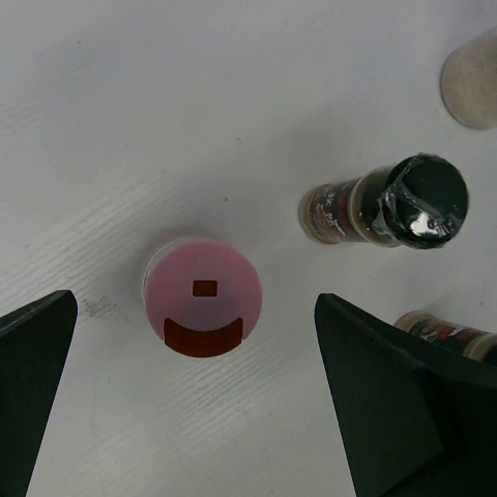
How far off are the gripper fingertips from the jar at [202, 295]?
0.006 m
